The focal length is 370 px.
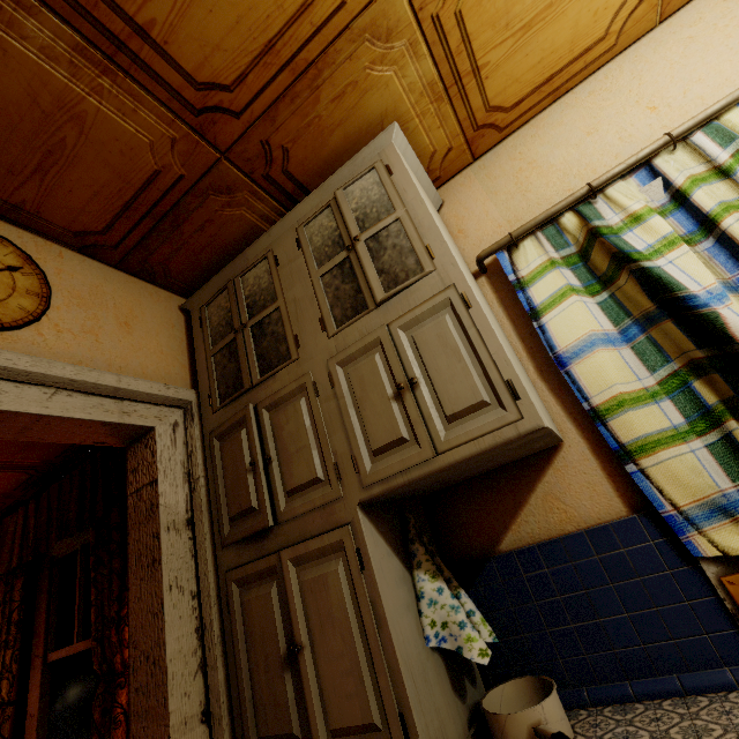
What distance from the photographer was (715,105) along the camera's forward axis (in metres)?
1.25

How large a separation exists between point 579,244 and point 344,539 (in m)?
1.39

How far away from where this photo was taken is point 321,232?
62.1 inches

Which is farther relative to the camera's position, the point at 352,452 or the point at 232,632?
the point at 232,632

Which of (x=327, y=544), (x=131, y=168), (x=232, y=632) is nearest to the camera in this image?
(x=327, y=544)

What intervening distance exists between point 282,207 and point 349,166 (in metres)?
0.39

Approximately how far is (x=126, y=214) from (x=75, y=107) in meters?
0.41

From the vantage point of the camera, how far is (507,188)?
172cm

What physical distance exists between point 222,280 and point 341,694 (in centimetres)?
172

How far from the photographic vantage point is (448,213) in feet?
6.09

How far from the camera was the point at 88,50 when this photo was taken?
1.10 meters

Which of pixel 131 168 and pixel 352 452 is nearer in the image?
pixel 352 452

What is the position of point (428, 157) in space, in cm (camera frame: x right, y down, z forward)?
(28, -101, 175)

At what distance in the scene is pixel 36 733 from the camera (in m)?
2.60

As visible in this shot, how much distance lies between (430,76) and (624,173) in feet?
2.73

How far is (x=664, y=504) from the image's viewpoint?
1112 millimetres

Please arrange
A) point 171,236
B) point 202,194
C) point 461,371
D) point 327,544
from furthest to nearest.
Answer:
point 171,236, point 202,194, point 327,544, point 461,371

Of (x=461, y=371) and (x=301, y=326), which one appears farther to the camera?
(x=301, y=326)

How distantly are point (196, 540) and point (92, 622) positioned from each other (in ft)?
5.26

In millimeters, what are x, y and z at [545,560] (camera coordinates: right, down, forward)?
(607, 659, 1273)

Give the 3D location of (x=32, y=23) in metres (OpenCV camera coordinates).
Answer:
(-0.93, -0.96, 1.02)

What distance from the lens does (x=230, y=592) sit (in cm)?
134

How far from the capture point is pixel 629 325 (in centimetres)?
132
